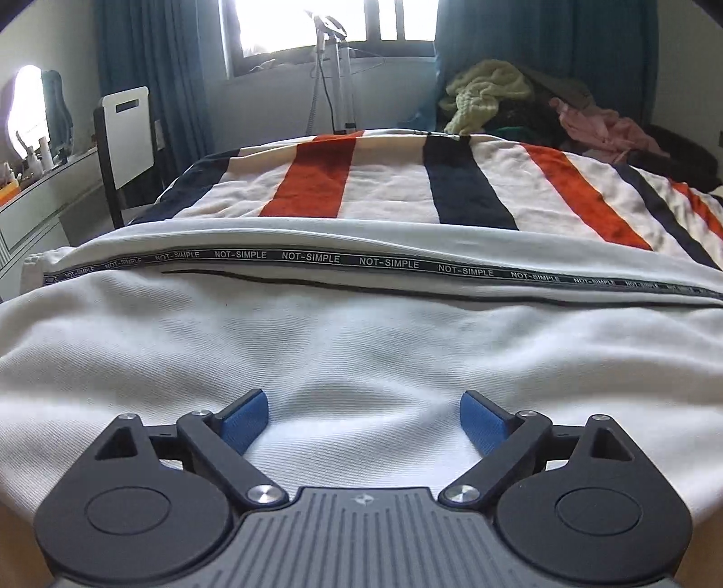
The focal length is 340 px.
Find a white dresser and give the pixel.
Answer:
(26, 212)

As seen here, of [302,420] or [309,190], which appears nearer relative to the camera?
[302,420]

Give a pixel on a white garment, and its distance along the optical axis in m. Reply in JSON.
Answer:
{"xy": [362, 343], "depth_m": 0.191}

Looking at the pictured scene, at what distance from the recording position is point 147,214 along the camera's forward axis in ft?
1.22

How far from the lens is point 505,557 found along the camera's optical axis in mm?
43

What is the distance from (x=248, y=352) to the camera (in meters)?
0.19

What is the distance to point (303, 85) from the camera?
1491 mm

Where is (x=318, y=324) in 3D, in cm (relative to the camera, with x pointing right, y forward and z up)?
(-3.0, 20.5, -0.5)

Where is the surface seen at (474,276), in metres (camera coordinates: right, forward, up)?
(0.076, 0.233, 0.029)

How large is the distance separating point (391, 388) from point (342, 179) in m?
0.36

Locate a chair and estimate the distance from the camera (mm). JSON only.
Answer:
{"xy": [126, 136], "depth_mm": 929}

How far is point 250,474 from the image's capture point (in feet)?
0.23

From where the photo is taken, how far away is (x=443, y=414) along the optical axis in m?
0.16

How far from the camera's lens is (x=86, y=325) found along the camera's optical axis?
168 millimetres

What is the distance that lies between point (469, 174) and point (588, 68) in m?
1.63

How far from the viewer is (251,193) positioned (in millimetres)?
422

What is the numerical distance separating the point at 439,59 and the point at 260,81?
37.93 inches

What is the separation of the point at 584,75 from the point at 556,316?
1.87 m

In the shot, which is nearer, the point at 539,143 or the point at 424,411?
the point at 424,411

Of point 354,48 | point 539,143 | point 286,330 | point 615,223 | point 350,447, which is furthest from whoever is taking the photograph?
point 354,48
